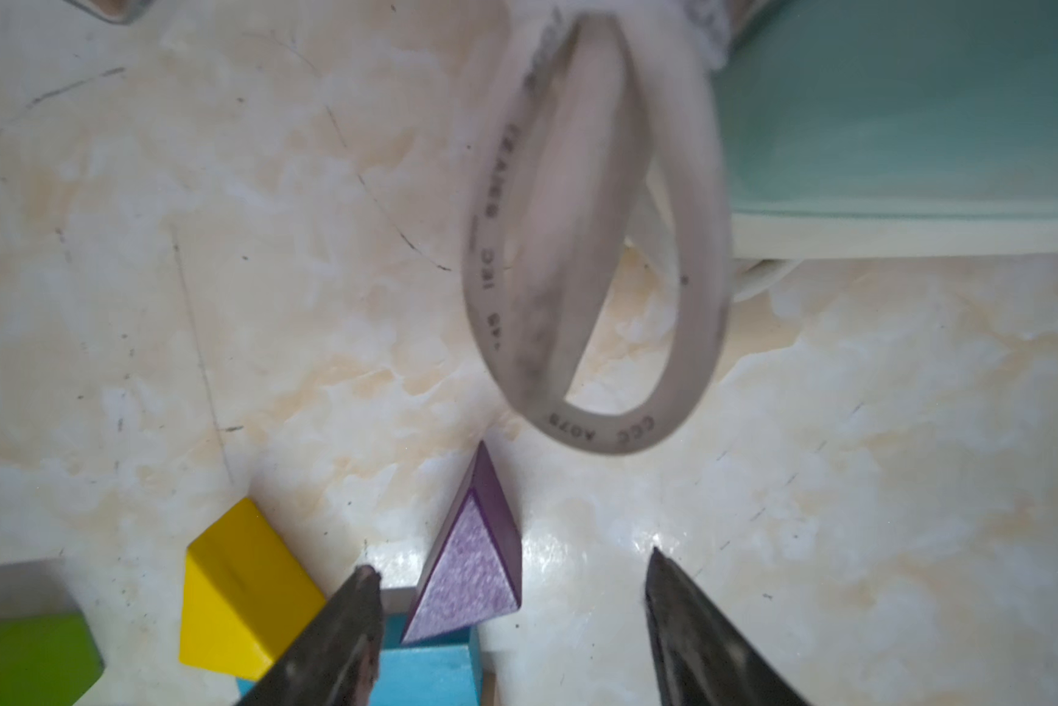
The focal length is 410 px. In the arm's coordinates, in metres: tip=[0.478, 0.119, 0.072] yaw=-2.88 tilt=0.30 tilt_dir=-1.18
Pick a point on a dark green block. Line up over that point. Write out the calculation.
Dark green block: at (42, 681)
Where the gripper would land: (523, 478)
Error right in the image ≈ -0.178 m
Error up in the image ≈ -0.072 m
Image right, in the arm's axes = (cos(yaw), sin(yaw)) = (cos(-2.88), sin(-2.88)) = (-0.966, -0.259)
Image up, in the arm's axes = (-sin(yaw), cos(yaw)) = (0.259, -0.966)
Move = error right × image right + error up × image up = -0.178 × (-0.966, -0.259) + (-0.072) × (0.259, -0.966) = (0.153, 0.116) m
New position = tip + move = (0.478, 0.119) + (0.153, 0.116) = (0.631, 0.235) m
Distance to move = √(0.153² + 0.116²) = 0.192 m
Lined up before the move (within 0.02 m)? 0.192 ≥ 0.02, so no
